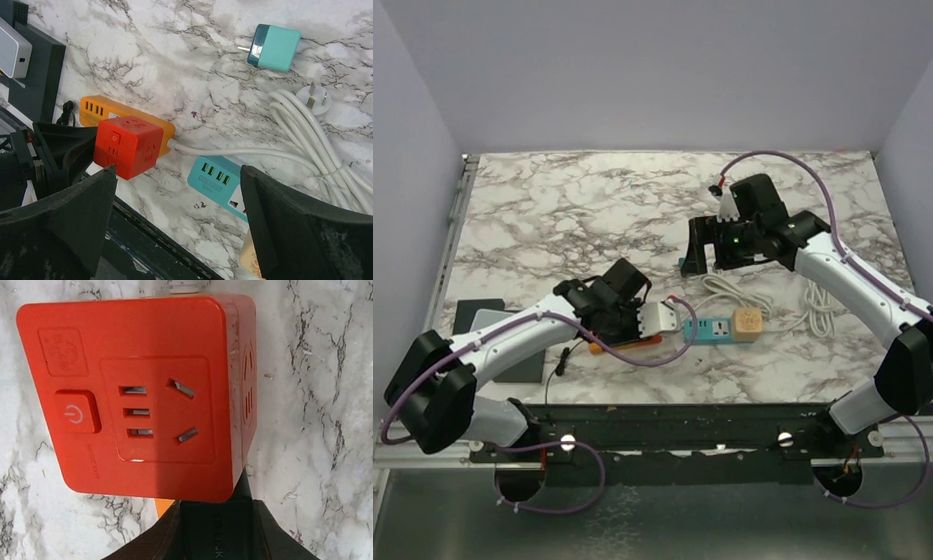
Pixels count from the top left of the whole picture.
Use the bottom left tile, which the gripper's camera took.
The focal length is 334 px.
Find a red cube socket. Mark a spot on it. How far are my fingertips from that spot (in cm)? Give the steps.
Where the fingertips would meet: at (221, 507), depth ~ 14.9 cm
Red cube socket: at (141, 397), depth ~ 9.2 cm
Ahead = object depth - fingertip depth = 9.2 - 14.9 = -5.7 cm
Right of the fingertips ~ -2.0 cm
Down from the fingertips ~ -3.7 cm
Distance = sqrt(ahead**2 + right**2 + down**2) = sqrt((-5.7)**2 + (-2.0)**2 + (-3.7)**2) = 7.1 cm
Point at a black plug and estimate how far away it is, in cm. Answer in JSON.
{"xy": [215, 540], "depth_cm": 12.4}
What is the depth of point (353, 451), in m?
0.189
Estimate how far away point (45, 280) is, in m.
0.169
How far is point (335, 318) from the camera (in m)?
0.159
